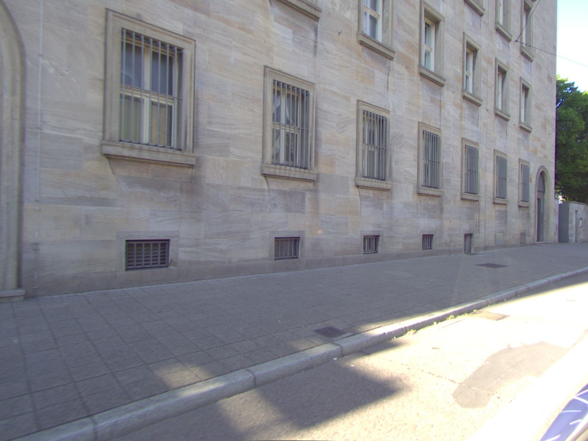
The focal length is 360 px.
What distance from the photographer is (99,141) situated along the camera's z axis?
6152 mm

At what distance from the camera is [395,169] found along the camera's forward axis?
11857 millimetres

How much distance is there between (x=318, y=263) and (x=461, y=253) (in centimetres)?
798

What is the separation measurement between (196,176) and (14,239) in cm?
312

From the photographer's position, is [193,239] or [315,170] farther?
[315,170]

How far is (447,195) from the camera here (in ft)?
46.4

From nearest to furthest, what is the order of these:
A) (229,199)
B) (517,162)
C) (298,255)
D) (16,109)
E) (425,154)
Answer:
(16,109) < (229,199) < (298,255) < (425,154) < (517,162)

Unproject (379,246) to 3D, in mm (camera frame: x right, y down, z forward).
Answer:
(2675, 783, 11415)

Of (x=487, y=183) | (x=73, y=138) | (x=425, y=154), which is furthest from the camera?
(x=487, y=183)

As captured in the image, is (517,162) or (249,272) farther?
(517,162)

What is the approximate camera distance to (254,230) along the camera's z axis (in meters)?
8.24

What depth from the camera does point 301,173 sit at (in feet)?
29.7

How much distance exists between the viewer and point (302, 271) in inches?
348

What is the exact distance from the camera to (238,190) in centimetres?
796

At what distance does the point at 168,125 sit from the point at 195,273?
2882 millimetres

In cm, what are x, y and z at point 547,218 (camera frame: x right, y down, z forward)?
(1584, -14, 2289)

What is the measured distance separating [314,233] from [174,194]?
152 inches

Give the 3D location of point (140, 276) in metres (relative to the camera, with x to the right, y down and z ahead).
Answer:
(-2.79, 0.97, 6.61)

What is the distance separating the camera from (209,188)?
24.7ft

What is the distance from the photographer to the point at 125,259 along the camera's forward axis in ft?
21.1

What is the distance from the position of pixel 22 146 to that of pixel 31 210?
929 mm

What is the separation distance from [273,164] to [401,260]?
5592 millimetres

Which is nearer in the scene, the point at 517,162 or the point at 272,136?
the point at 272,136
